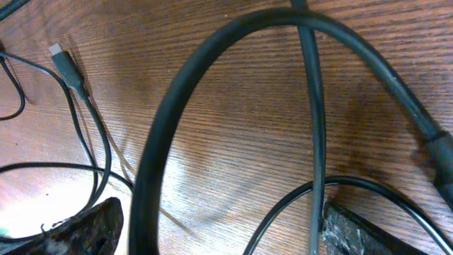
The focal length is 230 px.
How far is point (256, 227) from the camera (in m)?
0.121
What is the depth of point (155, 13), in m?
0.115
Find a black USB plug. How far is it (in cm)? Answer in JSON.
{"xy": [64, 61], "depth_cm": 16.4}
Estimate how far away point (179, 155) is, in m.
0.137
